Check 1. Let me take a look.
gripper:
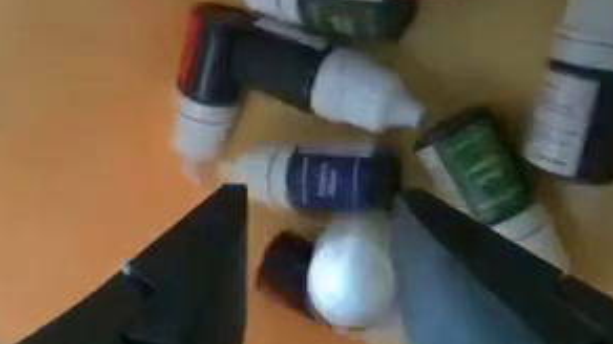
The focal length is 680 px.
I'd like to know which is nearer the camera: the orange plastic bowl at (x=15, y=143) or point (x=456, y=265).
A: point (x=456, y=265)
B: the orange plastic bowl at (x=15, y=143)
A
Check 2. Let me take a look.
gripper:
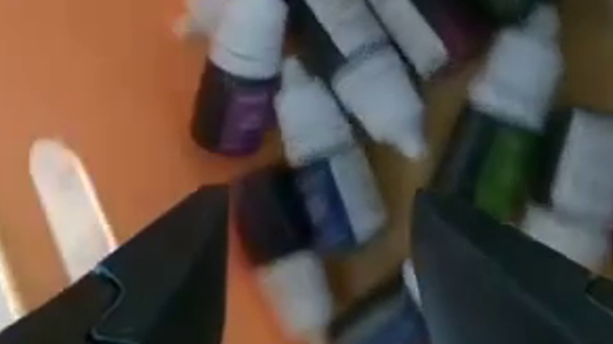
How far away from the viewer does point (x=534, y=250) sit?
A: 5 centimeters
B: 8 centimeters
B
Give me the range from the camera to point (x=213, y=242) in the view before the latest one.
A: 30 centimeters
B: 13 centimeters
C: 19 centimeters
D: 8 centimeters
D
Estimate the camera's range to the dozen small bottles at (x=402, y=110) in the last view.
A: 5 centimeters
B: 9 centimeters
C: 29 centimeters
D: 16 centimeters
D
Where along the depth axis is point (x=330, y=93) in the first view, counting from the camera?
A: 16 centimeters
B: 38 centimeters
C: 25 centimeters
A
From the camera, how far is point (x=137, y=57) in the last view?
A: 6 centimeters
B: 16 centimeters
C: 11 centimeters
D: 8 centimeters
B
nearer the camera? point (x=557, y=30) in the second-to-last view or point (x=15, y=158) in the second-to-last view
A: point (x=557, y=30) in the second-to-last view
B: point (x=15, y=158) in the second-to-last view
A
